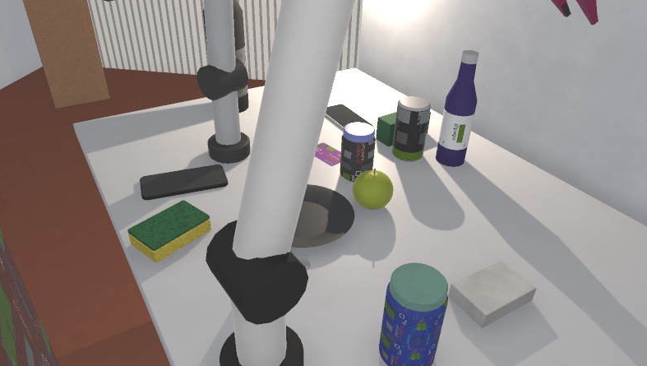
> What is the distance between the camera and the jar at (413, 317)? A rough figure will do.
Approximately 20 inches.
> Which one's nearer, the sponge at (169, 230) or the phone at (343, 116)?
The sponge.
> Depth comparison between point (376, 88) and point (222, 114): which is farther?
Point (376, 88).
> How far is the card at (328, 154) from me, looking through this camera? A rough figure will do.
Approximately 40 inches.
